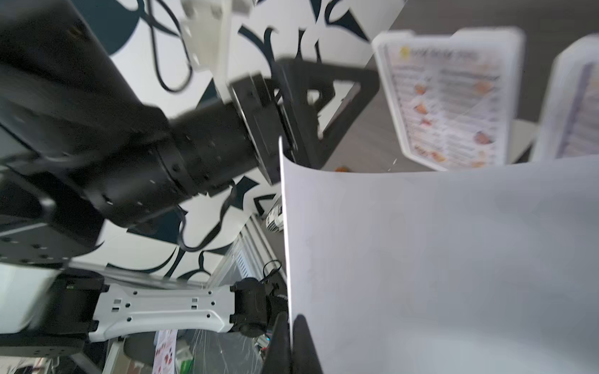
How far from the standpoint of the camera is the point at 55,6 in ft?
0.333

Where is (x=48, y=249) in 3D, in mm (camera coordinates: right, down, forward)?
(-169, 40, 160)

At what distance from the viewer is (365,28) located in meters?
0.650

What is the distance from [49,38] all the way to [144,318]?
367mm

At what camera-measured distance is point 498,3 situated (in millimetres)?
436

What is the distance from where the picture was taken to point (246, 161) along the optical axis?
0.170 metres

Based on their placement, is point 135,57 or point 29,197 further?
point 135,57

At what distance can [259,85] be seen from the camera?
5.46 inches

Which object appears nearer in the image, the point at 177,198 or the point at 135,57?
the point at 177,198

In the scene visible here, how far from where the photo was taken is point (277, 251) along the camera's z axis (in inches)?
24.25

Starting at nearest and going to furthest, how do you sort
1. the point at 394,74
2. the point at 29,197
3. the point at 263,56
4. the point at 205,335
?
1. the point at 29,197
2. the point at 394,74
3. the point at 263,56
4. the point at 205,335

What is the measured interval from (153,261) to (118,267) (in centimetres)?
8.3

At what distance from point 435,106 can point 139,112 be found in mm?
317

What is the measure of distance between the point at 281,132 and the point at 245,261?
0.612 metres

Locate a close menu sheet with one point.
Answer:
(451, 269)

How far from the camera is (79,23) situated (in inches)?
4.38

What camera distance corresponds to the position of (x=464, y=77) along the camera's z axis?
246 mm

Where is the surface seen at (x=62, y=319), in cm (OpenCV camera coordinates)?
(-29.4, 15.4, 29.5)
